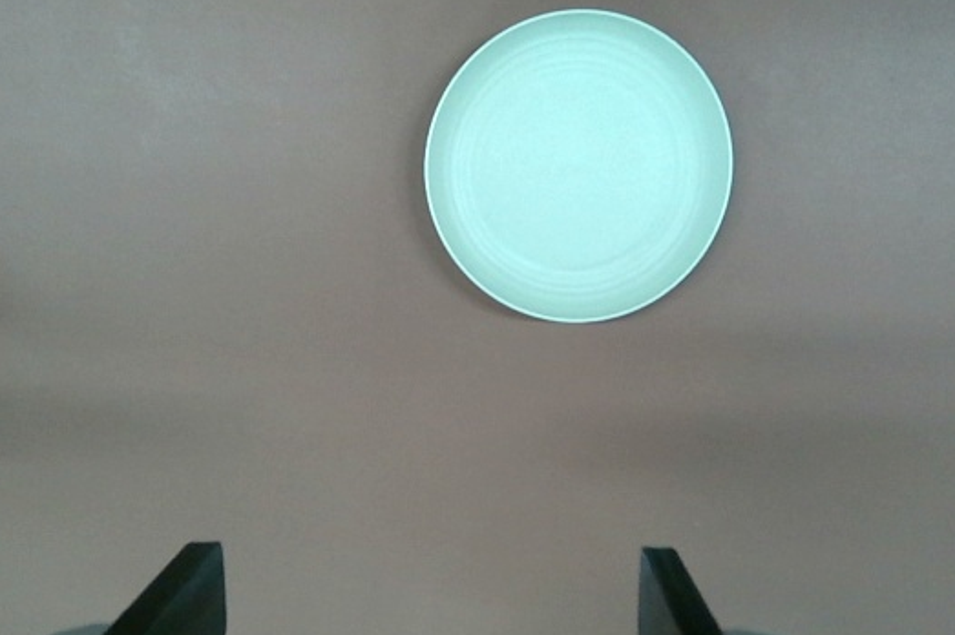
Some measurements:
Q1. Please check if the green plate at (579, 157)'s width goes beyond 60 cm.
A1. no

Q2. Depth of the green plate at (579, 157) from the viewer? Tell me briefly.
A2. The distance from the camera to the green plate at (579, 157) is 53.4 cm.

